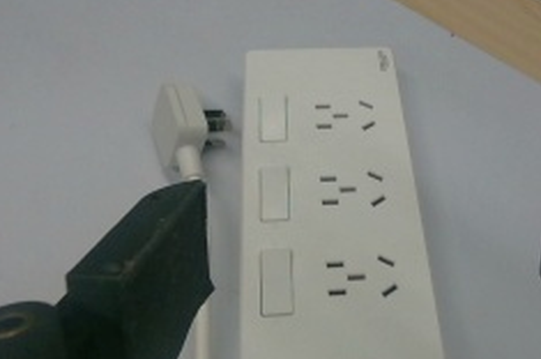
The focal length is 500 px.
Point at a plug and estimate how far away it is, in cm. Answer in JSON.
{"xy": [183, 127], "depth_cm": 24.5}
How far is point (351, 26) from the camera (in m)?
0.330
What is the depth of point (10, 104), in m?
0.289
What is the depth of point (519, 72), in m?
0.317
